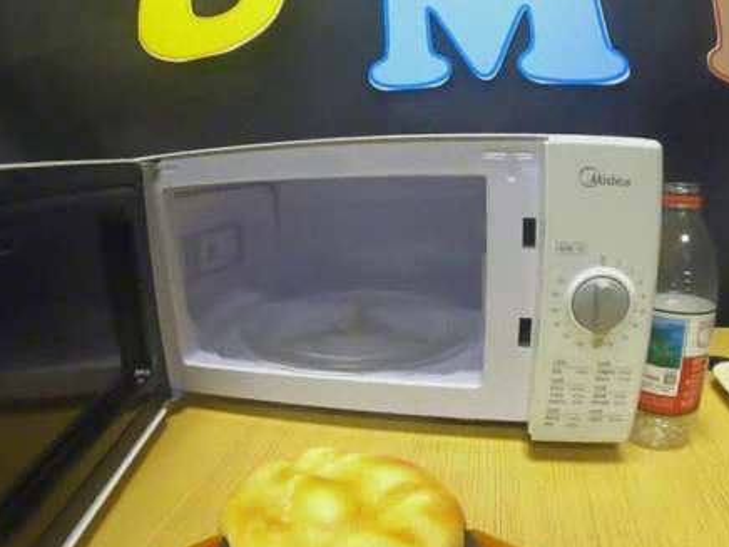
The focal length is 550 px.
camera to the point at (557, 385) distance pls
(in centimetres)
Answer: 33.2 cm
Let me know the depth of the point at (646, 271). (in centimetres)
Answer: 29.8 cm
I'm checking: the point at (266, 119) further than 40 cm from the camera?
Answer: yes
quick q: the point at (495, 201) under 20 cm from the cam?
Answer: no
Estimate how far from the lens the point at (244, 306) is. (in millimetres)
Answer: 474 mm
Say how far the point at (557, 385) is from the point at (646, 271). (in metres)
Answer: 0.101 m
